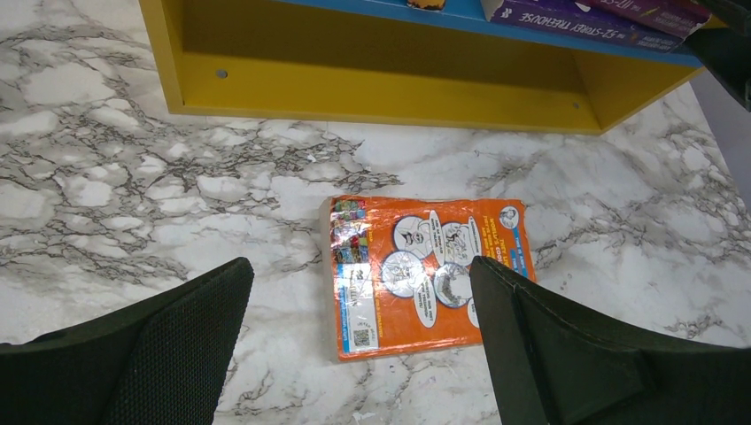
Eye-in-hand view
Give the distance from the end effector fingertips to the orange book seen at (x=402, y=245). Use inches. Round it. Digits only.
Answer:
7
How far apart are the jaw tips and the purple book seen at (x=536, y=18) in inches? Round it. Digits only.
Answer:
10
